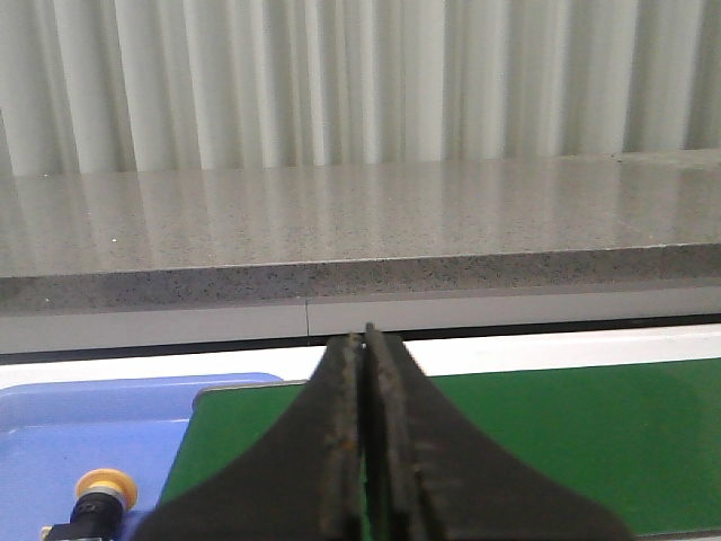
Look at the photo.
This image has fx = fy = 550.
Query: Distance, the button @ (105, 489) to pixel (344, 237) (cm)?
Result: 36.5
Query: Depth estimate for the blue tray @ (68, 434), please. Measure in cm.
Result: 46.0
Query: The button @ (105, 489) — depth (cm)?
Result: 35.2
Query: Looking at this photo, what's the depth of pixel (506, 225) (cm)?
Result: 66.3
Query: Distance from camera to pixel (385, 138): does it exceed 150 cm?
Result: no
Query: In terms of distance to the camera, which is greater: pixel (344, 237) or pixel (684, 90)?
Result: pixel (684, 90)
